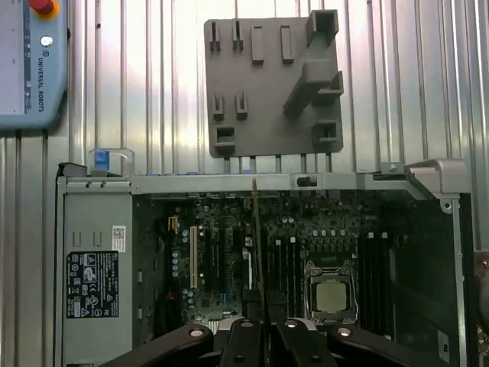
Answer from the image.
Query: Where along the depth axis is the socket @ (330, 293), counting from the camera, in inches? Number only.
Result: 17.2
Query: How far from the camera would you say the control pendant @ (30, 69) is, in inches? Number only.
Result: 17.0
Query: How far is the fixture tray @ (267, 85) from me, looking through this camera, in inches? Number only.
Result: 18.4
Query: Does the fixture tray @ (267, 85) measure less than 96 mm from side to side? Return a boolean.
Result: false
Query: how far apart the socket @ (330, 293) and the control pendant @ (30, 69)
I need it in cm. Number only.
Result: 54.0
